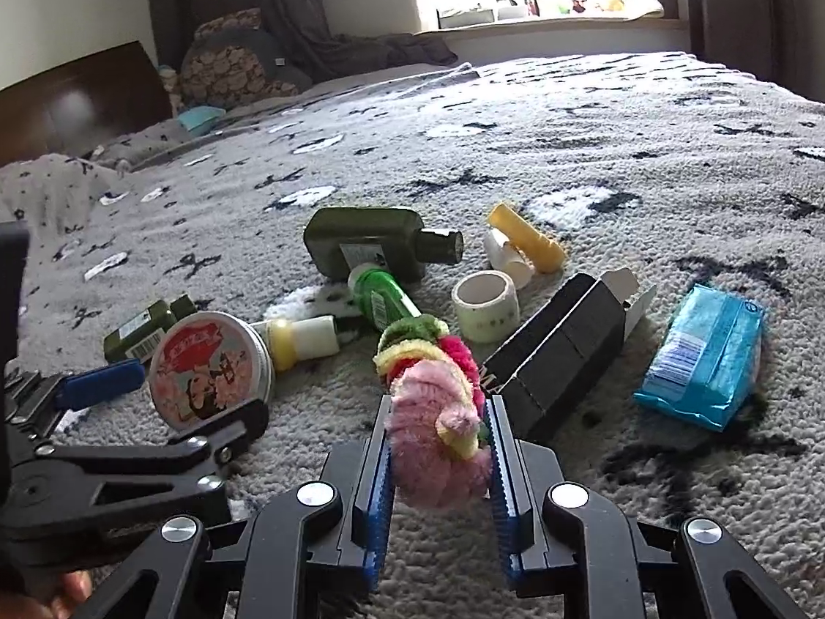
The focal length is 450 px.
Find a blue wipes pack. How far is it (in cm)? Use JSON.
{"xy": [700, 376], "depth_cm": 16.2}
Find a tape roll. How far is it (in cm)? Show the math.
Pixel: (484, 297)
Opposite edges: (455, 313), (517, 301)
Apparent size = √((517 − 455)² + (313 − 301)²) = 63 px
Physical size ≈ 3.2 cm
Distance from the camera = focal length × physical size ÷ apparent size = 450 × 3.2 ÷ 63 = 22.9 cm
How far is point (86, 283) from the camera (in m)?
0.471
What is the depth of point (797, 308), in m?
0.197
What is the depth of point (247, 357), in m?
0.208
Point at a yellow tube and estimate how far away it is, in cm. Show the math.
Pixel: (545, 253)
Opposite edges: (495, 206), (559, 267)
Apparent size = √((559 − 495)² + (267 − 206)²) = 88 px
Physical size ≈ 5.7 cm
Distance from the camera = focal length × physical size ÷ apparent size = 450 × 5.7 ÷ 88 = 29.1 cm
